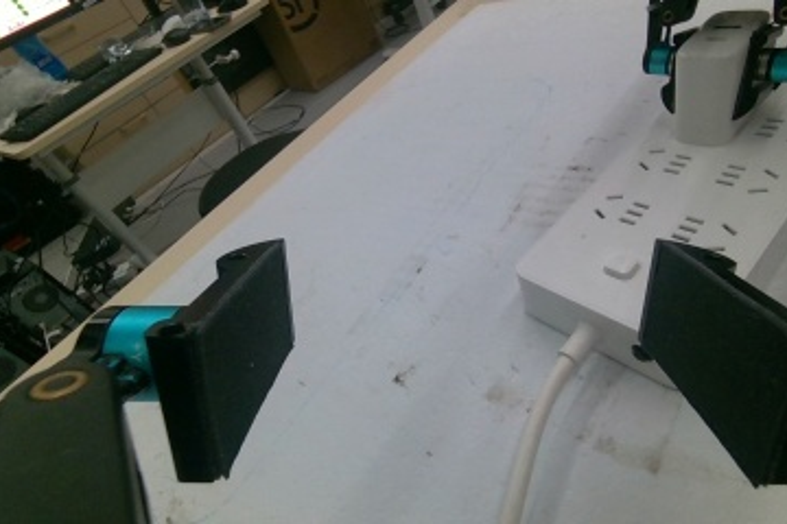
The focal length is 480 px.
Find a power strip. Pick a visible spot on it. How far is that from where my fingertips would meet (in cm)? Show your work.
Where the fingertips would meet: pixel (464, 293), depth ≈ 11.4 cm
Power strip: pixel (729, 197), depth ≈ 21.8 cm
Ahead = object depth − fingertip depth = 21.8 − 11.4 = 10.4 cm
Right of the fingertips ≈ 13.1 cm
Down from the fingertips ≈ -3.7 cm
Total distance = √(ahead² + right² + down²) = √(10.4² + 13.1² + (-3.7)²) = 17.1 cm
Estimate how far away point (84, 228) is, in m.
2.18
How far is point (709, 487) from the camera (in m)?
0.17
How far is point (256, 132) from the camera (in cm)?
246.8
